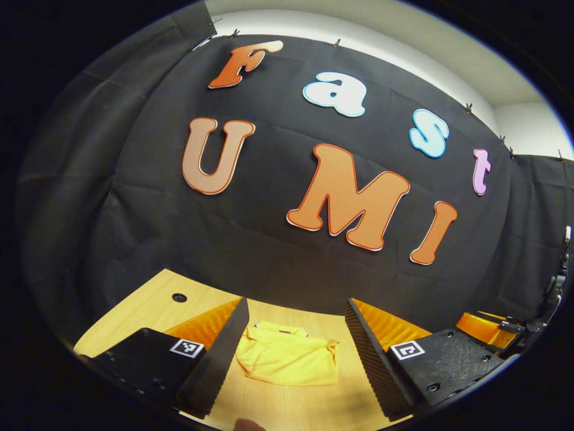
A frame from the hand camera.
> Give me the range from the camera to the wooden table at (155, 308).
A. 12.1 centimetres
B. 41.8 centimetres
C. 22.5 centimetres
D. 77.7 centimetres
B. 41.8 centimetres
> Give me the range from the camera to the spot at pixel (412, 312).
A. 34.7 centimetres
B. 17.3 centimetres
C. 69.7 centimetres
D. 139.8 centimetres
C. 69.7 centimetres
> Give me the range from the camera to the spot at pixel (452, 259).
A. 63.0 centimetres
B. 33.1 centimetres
A. 63.0 centimetres
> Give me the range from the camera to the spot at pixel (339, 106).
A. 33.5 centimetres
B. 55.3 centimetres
B. 55.3 centimetres
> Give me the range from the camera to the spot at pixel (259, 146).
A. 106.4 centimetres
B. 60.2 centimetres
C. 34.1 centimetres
B. 60.2 centimetres
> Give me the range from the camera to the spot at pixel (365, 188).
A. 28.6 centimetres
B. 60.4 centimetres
B. 60.4 centimetres
